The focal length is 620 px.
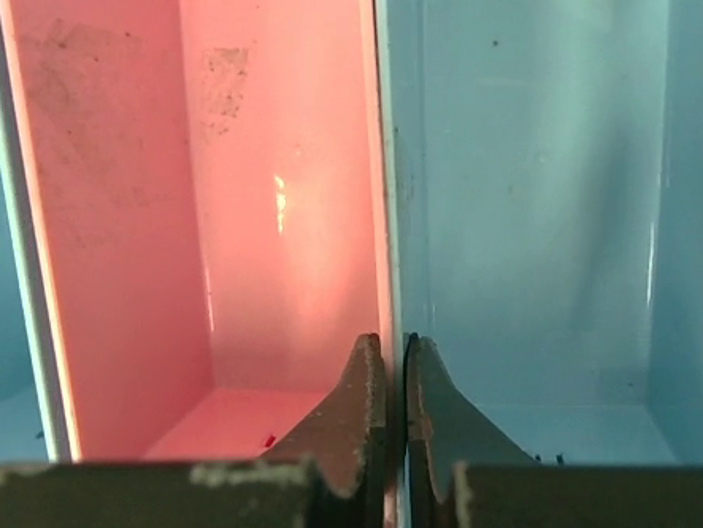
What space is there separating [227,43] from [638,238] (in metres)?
0.132

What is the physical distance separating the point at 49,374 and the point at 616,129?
0.521 ft

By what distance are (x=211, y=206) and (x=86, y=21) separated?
6.1 cm

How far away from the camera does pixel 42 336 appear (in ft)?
0.471

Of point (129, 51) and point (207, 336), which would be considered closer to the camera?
point (129, 51)

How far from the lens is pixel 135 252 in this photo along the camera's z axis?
0.552ft

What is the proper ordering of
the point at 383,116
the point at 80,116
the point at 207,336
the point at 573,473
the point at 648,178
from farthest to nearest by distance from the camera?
1. the point at 207,336
2. the point at 648,178
3. the point at 80,116
4. the point at 383,116
5. the point at 573,473

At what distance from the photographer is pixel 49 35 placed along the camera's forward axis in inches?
5.56

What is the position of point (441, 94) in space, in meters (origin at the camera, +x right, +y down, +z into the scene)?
(0.027, -0.050, 0.180)

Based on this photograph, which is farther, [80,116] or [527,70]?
[527,70]

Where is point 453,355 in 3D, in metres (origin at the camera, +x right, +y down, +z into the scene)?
(0.032, 0.029, 0.196)

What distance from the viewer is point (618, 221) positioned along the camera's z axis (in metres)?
0.176

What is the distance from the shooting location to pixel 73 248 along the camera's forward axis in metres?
0.148

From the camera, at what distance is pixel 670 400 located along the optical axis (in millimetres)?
165

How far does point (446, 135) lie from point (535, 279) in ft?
0.168

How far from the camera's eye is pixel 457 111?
0.592 ft

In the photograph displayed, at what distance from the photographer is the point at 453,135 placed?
0.597 feet

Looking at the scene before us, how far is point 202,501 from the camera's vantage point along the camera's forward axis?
0.111 feet

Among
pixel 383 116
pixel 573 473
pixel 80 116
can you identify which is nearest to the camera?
pixel 573 473

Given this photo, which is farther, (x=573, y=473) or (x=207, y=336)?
(x=207, y=336)

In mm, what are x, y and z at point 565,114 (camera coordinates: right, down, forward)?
(61, -43, 174)

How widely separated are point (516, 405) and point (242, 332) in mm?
90

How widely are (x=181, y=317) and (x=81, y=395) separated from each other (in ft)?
0.138
